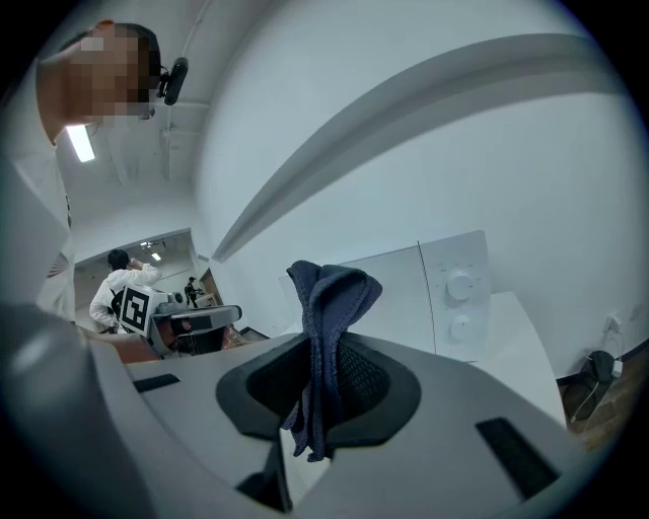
point column 457, row 260 distance from viewpoint ... 178 mm.
true distance point column 347, row 137 to the white microwave located at column 435, row 295 ... 721 mm.
closest to lens, point column 258, row 233 or the white microwave located at column 435, row 295 ... The white microwave located at column 435, row 295.
distance camera to point column 261, row 201 ... 1006 mm.
point column 353, row 190 distance from viewpoint ... 661 mm.
far object point column 347, row 137 vs point column 404, row 126 ... Point column 347, row 137.
distance from camera to point column 344, row 150 ... 626 mm.
